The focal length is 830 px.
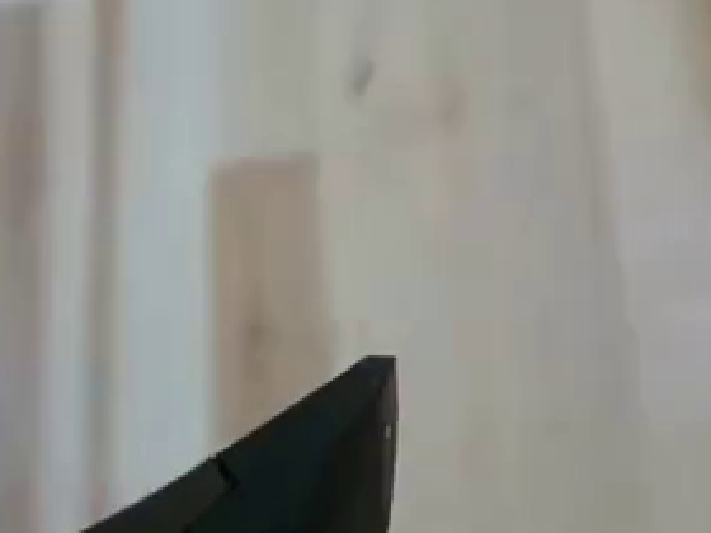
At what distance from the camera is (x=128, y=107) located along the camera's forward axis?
30.7 centimetres

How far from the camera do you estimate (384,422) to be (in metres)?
0.094

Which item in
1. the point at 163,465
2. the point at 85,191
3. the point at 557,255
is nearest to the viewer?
the point at 557,255

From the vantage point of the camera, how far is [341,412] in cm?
8.8

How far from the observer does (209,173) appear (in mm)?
293

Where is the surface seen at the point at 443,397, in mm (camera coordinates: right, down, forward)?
(28, 41, 257)

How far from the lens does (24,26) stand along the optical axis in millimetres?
325

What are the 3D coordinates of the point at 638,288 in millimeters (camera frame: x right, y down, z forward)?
(88, 7, 246)

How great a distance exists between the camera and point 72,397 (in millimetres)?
292

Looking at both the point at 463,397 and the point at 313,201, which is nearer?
the point at 463,397

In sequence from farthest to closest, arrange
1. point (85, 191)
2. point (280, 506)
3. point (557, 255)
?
1. point (85, 191)
2. point (557, 255)
3. point (280, 506)

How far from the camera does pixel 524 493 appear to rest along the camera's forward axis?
9.64 inches

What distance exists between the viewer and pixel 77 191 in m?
0.306

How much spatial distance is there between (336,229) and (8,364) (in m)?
0.121

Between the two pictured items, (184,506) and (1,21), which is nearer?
(184,506)

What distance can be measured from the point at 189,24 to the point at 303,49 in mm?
45

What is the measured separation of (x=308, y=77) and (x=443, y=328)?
10.0 cm

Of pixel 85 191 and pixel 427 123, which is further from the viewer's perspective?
pixel 85 191

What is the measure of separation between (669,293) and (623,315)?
1.6 cm

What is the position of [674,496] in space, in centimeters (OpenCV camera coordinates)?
(9.4, 6.8, 23.2)

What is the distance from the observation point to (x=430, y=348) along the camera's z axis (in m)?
0.261

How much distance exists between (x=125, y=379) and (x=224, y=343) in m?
0.035

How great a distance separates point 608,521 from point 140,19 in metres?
0.237
